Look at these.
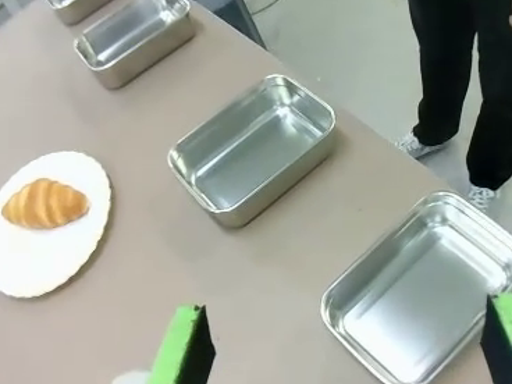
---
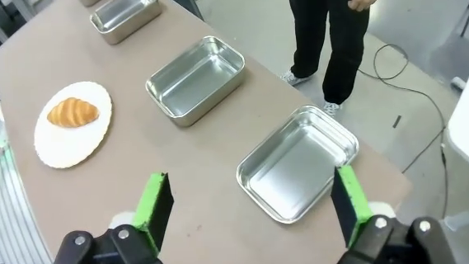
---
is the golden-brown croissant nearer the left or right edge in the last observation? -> left
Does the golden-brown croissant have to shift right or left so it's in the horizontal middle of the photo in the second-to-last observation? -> right
